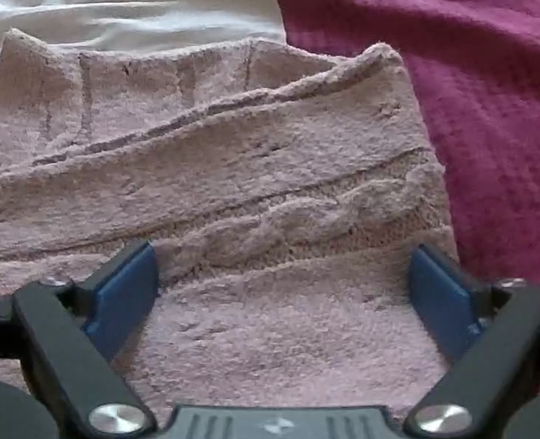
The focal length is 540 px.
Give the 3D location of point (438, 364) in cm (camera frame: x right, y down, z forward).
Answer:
(4.1, 3.7, 13.0)

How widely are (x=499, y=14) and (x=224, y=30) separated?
0.493 ft

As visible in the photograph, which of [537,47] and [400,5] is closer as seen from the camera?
[537,47]

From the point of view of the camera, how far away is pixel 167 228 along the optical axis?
169mm

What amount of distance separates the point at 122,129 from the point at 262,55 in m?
0.066

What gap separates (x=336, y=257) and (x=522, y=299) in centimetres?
7.3

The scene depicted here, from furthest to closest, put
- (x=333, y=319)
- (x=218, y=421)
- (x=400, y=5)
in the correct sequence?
(x=400, y=5), (x=333, y=319), (x=218, y=421)

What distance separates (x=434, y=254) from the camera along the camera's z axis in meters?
0.136

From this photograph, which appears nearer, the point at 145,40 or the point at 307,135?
the point at 307,135

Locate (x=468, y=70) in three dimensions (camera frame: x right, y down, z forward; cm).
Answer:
(8.8, -6.4, 22.7)

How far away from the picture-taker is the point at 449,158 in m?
0.191

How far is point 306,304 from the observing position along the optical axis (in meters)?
0.148

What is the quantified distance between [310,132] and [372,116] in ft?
0.078

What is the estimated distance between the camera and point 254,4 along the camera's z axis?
0.293 meters

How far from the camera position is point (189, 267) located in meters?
0.159

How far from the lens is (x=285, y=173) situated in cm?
17.9

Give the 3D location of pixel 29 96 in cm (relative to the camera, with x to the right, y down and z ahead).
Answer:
(-11.3, -5.4, 23.6)

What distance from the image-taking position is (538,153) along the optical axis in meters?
0.188

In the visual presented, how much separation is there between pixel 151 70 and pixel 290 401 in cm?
16.5

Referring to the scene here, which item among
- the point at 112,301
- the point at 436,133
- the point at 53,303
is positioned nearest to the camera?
the point at 53,303

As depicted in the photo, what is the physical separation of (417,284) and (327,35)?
0.168 metres

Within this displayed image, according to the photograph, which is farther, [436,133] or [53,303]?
[436,133]

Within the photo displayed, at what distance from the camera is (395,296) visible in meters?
0.146
